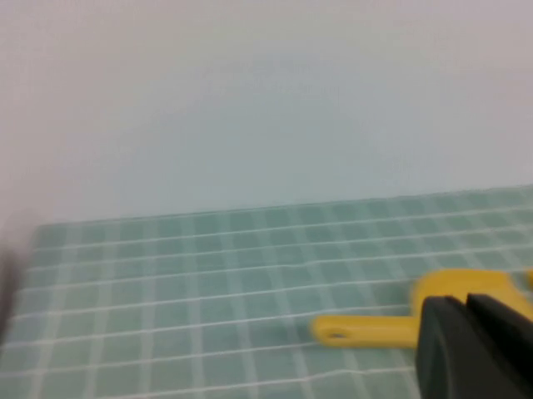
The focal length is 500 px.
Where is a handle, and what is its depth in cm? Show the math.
Pixel: (334, 330)
Edges: (364, 346), (365, 316)
Apparent size = sqrt((365 - 364)^2 + (346 - 316)^2) = 30 px
True size: about 2.9 cm
Depth = focal length * true size / apparent size = 500 * 2.9 / 30 = 48.3 cm
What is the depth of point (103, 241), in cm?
69.7
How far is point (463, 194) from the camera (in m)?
0.818
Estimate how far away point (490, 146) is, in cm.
74.4
